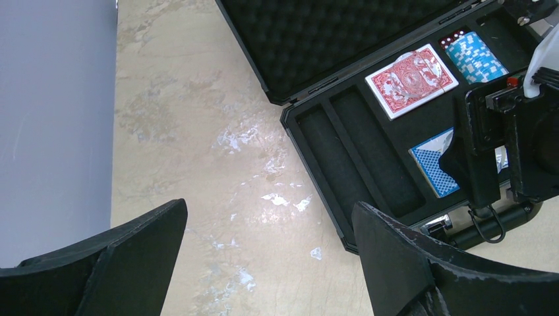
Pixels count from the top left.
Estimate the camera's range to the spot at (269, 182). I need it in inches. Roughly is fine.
17 inches
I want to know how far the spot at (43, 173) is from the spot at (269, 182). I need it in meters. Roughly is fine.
0.32 meters
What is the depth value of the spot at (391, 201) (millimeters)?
358 millimeters
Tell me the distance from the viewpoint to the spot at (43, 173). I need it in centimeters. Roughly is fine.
40 centimeters
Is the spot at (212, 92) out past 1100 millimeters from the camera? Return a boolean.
false
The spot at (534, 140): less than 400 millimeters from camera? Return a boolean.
true
